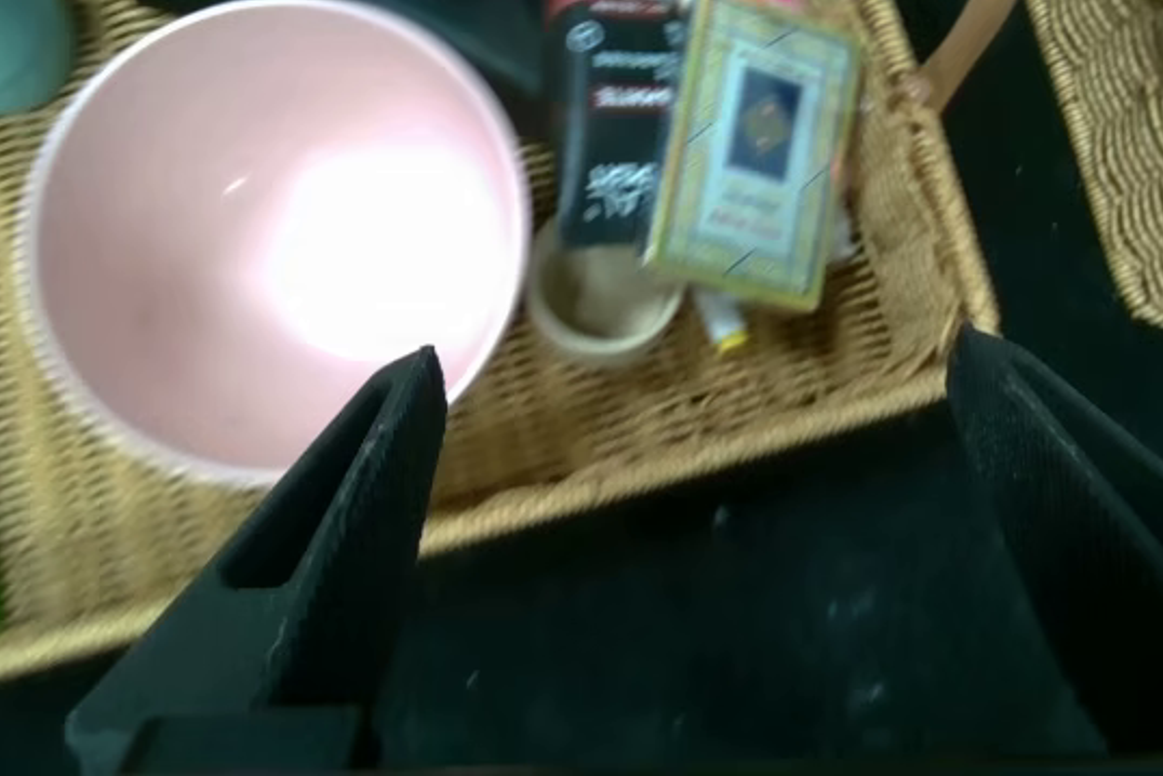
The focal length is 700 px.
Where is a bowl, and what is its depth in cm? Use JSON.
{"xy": [275, 225], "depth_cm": 27.0}
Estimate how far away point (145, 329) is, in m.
0.23
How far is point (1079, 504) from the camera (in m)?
0.09
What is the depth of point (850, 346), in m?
0.28
